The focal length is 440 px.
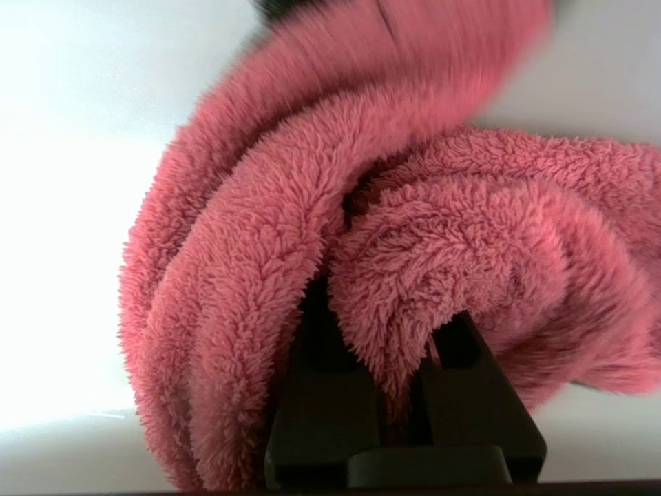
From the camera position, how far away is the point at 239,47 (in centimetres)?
10.8

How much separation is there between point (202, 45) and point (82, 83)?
0.101 ft

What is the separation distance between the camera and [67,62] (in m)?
0.107

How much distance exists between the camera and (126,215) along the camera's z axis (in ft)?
0.406

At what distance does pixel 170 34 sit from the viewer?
0.107 metres

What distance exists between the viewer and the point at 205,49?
0.356ft

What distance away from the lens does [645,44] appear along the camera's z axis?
0.104 m

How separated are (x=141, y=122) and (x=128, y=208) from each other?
24 millimetres

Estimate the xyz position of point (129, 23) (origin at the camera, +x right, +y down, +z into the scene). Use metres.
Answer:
(-0.047, -0.053, 0.104)

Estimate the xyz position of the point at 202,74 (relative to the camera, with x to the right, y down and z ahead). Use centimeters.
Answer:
(-3.2, -4.3, 11.1)

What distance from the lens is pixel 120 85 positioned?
110mm

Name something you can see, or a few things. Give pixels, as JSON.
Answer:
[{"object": "coral-pink towel", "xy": [448, 226]}]

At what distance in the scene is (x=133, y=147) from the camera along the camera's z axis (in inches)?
4.56
